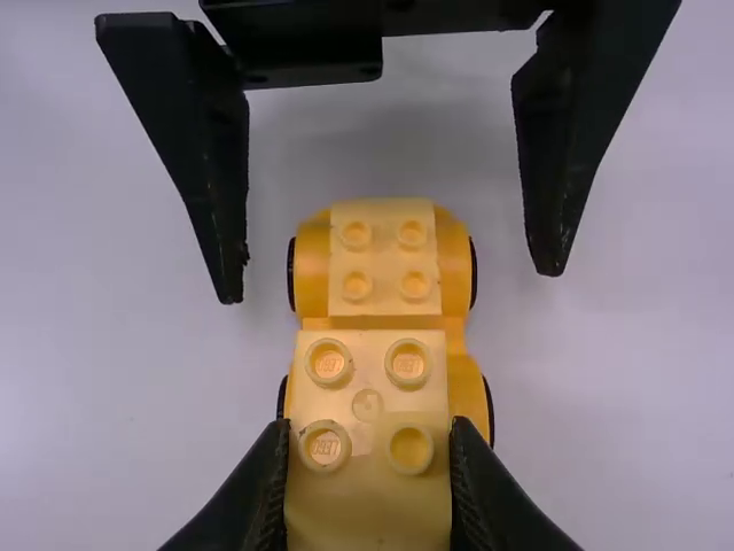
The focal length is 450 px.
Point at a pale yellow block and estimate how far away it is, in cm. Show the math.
Location: (383, 263)
Edge pixels: (331, 258), (438, 256)
Span in the image = √((438 − 331)² + (258 − 256)²) = 107 px
Real span ≈ 3.1 cm
Depth = focal length × real span ÷ span in the image = 450 × 3.1 ÷ 107 = 13.0 cm
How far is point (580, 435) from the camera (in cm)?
14.7
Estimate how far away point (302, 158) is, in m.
0.193
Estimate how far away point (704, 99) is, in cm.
20.6
